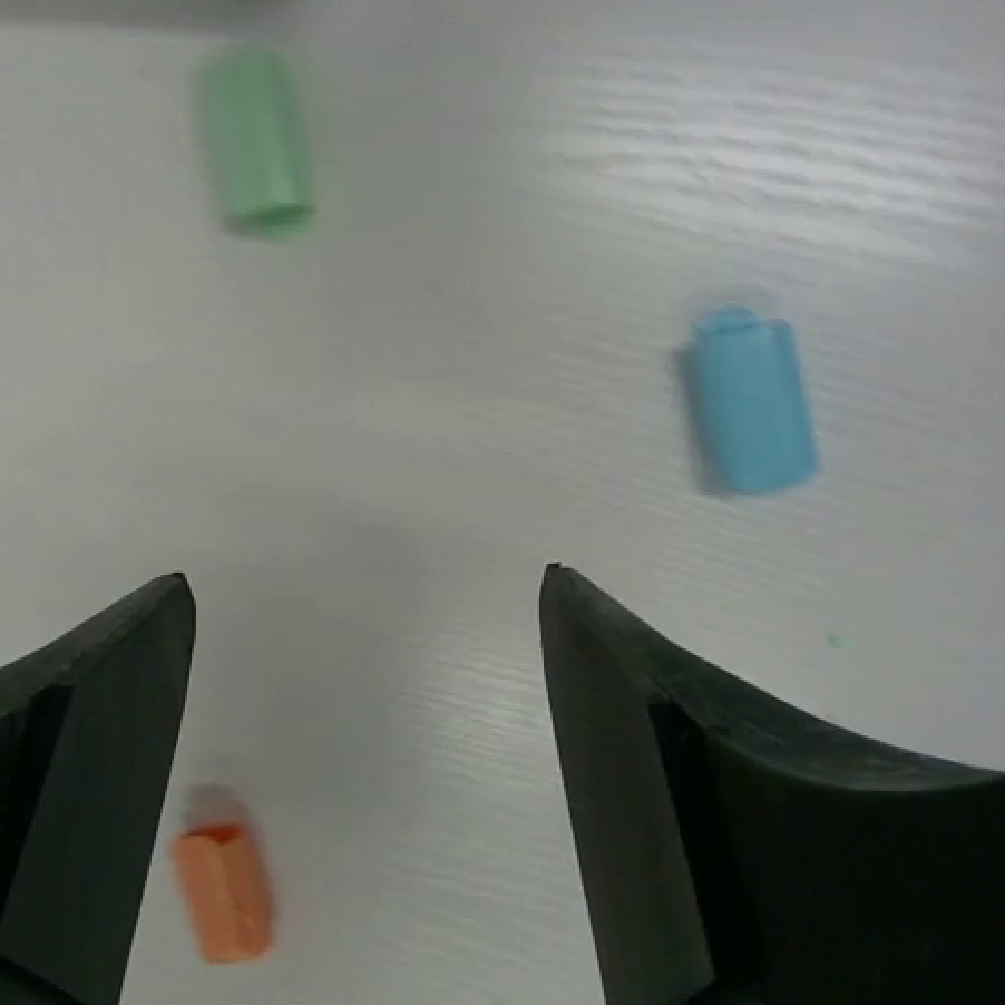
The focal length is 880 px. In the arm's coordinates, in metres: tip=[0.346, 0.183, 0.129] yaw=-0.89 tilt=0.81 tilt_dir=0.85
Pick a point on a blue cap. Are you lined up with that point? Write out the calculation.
Blue cap: pixel (749, 399)
Where the gripper would land if lowered vertically: (443, 516)
Gap right in the image ≈ 0.079 m
Gap up in the image ≈ 0.030 m
Image right, in the arm's axes = (cos(yaw), sin(yaw)) = (cos(-0.89), sin(-0.89)) = (0.629, -0.777)
Image up, in the arm's axes = (-sin(yaw), cos(yaw)) = (0.777, 0.629)
Move = gap right × image right + gap up × image up = 0.079 × (0.629, -0.777) + 0.030 × (0.777, 0.629) = (0.073, -0.043) m
Goal = tip + move = (0.346, 0.183) + (0.073, -0.043) = (0.419, 0.140) m
Length of the move = √(0.073² + (-0.043)²) = 0.085 m
Lined up (within 0.02 m)? 0.085 ≥ 0.02, so no
